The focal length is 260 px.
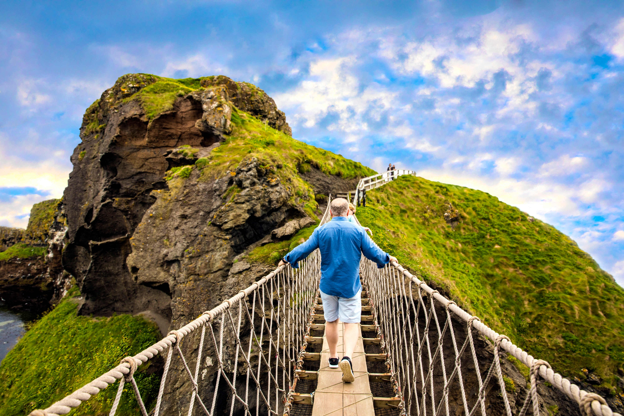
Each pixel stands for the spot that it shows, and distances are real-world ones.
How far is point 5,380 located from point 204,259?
12.9 meters

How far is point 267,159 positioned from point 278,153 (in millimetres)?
2097

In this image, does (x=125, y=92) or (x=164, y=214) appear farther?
(x=125, y=92)

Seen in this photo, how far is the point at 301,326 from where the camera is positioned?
479 centimetres

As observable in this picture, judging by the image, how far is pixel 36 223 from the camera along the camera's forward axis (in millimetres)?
32562

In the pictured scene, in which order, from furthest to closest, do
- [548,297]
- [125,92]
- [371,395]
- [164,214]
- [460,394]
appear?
[125,92] > [548,297] > [164,214] > [460,394] > [371,395]

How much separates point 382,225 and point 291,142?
309 inches

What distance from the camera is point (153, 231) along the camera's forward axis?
9992 mm

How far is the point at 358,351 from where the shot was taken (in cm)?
370

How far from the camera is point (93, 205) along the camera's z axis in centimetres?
1440

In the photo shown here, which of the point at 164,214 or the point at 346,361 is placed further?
the point at 164,214

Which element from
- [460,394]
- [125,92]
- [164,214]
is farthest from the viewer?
[125,92]

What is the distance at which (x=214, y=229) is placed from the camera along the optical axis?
345 inches

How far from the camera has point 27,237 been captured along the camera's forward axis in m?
31.0

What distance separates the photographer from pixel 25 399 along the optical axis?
10.7 metres

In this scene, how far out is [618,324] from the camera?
10984mm

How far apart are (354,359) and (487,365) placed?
632 cm

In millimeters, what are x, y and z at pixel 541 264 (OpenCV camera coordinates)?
(11897, 2907, 13703)

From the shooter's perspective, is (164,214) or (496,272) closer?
(164,214)

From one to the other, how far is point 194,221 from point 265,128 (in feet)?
30.0

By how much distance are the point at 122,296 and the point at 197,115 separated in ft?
33.8

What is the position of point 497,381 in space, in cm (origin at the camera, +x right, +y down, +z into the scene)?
(555, 519, 791)

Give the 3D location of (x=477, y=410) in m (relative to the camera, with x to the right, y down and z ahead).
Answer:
(4.50, 5.52, 7.21)
